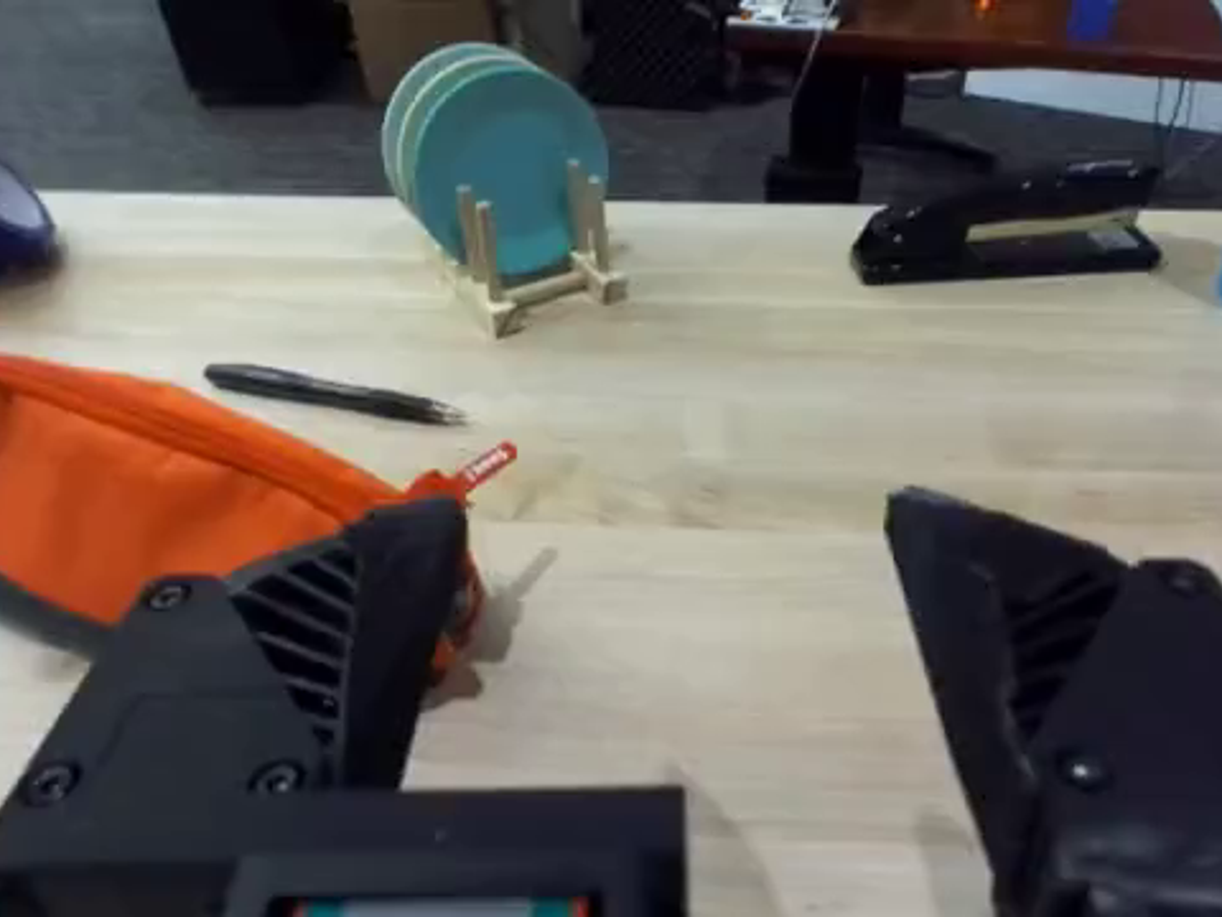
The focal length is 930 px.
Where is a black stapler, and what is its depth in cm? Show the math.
Pixel: (1034, 225)
Endpoints: (865, 229), (1137, 215)
Apparent size = √((1137 − 865)² + (229 − 215)²) = 272 px
Physical size ≈ 16.1 cm
Depth = focal length × physical size ÷ apparent size = 930 × 16.1 ÷ 272 = 55.0 cm
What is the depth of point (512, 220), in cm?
53.4
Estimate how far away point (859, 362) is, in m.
0.49
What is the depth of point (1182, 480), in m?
0.42
